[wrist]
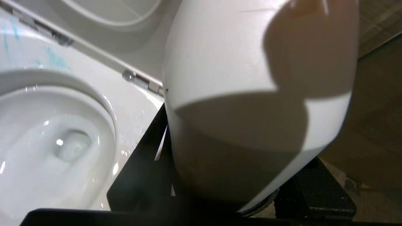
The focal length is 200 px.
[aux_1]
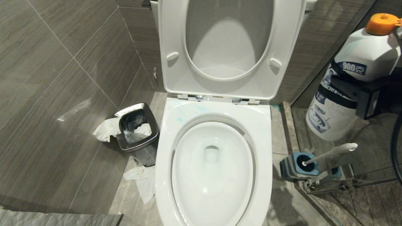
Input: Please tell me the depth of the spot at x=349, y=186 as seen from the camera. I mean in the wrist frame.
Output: I'd estimate 917 millimetres.
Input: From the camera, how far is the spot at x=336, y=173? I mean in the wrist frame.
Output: Maybe 904 millimetres.
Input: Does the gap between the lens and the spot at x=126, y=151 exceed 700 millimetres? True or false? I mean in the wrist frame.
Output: False
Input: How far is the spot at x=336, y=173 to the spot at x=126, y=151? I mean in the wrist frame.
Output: Looks like 961 millimetres.
